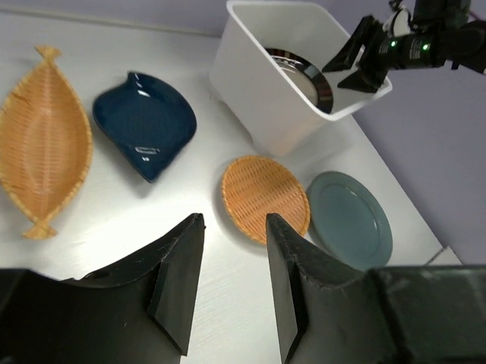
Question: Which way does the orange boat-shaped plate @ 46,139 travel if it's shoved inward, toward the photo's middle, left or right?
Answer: right

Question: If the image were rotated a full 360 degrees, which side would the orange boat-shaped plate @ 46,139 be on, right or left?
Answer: left

